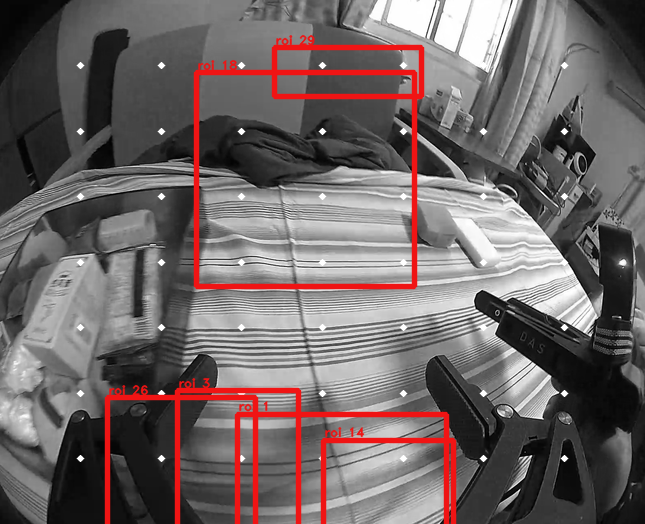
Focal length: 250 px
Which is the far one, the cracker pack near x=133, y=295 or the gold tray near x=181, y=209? gold tray
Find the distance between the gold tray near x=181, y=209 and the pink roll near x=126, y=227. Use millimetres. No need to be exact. 65
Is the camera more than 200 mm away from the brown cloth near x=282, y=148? Yes.
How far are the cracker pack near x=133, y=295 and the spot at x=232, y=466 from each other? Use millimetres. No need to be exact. 139
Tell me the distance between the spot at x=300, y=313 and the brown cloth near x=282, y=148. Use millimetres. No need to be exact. 273
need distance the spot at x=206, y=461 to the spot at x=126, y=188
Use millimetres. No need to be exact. 395
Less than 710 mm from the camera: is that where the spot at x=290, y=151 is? Yes.
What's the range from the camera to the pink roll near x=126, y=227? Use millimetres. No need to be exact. 197
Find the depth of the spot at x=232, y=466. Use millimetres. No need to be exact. 112
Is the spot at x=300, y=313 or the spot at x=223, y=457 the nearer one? spot at x=223, y=457
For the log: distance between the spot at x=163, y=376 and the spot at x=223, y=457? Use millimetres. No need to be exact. 66
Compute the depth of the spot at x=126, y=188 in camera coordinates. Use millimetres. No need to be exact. 300
